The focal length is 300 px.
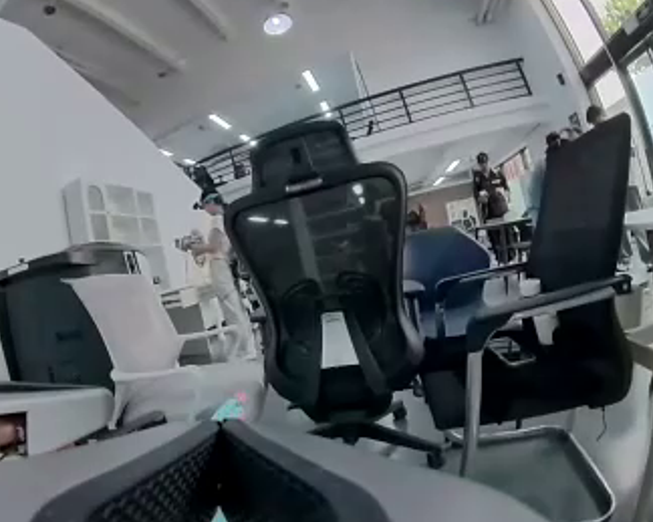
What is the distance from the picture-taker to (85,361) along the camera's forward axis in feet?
2.71

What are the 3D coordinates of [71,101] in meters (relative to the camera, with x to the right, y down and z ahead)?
(-2.419, -1.697, 2.134)

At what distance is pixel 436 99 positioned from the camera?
197.75 inches

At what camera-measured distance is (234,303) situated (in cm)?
248.9

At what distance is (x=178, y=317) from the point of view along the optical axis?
2460mm

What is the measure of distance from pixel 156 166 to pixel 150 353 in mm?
3343

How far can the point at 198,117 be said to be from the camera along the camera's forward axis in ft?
18.47

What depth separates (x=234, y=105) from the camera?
5.58 m

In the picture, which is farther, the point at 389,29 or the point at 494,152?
the point at 494,152

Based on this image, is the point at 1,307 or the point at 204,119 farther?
the point at 204,119

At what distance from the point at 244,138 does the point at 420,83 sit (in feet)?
11.09

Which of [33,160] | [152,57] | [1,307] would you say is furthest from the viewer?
[152,57]

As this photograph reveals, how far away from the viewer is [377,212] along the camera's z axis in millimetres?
828

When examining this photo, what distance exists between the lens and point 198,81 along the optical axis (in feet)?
17.39

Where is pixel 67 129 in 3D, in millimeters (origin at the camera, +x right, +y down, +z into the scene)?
(-2324, -1312, 2036)

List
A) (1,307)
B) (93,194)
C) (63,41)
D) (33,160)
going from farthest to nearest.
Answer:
(63,41)
(93,194)
(33,160)
(1,307)

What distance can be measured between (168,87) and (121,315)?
639.5 centimetres

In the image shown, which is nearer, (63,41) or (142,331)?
(142,331)

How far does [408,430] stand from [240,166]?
5878 millimetres

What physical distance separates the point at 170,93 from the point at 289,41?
2.67 m

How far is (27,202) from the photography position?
59.80 inches

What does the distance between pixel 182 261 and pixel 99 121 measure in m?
1.90

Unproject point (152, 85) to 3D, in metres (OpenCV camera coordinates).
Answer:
(-3.449, -3.871, 5.240)
